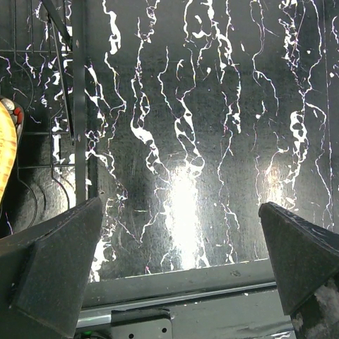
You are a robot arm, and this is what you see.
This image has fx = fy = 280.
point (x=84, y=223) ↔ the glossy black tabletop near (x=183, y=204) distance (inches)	9.4
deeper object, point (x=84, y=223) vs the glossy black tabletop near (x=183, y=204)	glossy black tabletop near (x=183, y=204)
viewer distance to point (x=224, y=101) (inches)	14.2
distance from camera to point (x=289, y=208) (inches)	14.7
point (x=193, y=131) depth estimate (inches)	14.0
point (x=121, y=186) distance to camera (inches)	13.4
